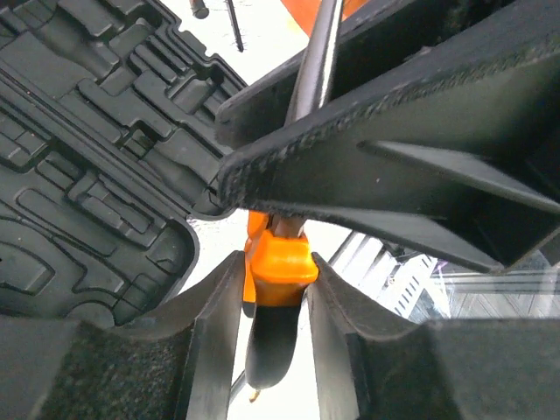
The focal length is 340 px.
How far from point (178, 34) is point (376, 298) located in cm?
36.4

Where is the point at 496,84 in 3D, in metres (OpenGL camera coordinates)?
(0.041, 0.025, -0.064)

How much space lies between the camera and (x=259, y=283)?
108 millimetres

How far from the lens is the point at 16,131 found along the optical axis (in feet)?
0.827

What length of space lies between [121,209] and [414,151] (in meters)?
0.261

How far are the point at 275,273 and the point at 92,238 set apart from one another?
230 mm

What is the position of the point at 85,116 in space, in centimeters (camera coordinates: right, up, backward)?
(-16.0, 7.9, -27.3)

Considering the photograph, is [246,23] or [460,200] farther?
[246,23]

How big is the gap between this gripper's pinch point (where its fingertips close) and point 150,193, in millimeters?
172

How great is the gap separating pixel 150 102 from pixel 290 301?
0.262 meters

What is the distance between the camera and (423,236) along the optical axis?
90 mm

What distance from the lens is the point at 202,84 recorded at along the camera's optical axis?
13.62 inches

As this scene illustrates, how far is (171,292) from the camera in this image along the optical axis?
10.73 inches

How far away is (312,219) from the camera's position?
8.7cm

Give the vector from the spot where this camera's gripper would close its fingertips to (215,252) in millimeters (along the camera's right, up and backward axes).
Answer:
(-61, -18, -183)

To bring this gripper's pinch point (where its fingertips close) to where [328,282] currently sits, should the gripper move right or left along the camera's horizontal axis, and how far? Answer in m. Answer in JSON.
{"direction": "right", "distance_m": 0.018}

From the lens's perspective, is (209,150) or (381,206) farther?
(209,150)

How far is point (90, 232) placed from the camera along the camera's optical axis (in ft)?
0.901

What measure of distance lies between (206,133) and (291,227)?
249 mm

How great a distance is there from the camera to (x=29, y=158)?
0.253 meters

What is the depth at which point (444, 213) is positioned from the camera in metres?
0.093

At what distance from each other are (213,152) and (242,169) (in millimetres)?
268

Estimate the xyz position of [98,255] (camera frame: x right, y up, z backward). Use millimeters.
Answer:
(-149, -33, -274)

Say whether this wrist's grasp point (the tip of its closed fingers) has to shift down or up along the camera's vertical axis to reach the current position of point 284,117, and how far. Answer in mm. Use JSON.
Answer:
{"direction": "up", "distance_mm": 46}

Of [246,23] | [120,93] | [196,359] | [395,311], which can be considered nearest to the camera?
[196,359]

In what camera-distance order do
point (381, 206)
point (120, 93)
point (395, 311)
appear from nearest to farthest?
point (381, 206) < point (120, 93) < point (395, 311)
